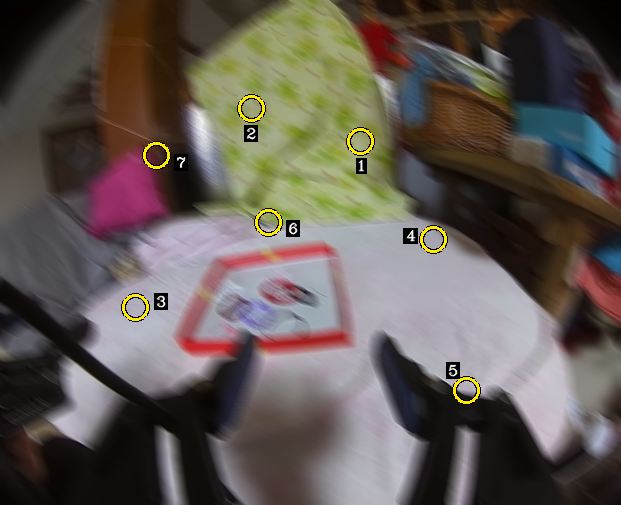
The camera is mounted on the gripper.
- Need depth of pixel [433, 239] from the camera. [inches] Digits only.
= 22.9
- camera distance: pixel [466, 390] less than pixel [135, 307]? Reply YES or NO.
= YES
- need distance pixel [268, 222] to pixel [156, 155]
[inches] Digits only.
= 25.6
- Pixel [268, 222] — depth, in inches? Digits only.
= 32.0
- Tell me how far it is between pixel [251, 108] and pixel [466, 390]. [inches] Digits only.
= 45.9
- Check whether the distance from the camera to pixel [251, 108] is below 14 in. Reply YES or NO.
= NO
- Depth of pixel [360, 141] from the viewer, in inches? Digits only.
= 35.2
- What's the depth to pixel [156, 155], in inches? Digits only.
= 31.5
